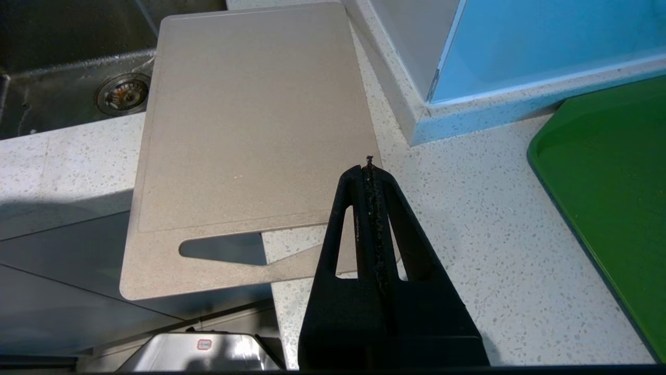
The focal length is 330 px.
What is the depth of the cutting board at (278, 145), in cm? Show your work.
Actual size ≈ 25.1 cm
Edges: (138, 159), (375, 137)
Size in the image = √((375 - 138)² + (159 - 137)²) = 238 px
Depth = focal length · actual size / size in the image = 330 · 25.1 / 238 = 34.8 cm
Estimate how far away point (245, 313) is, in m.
1.085
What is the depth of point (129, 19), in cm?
64.4
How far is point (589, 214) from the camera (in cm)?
30.6
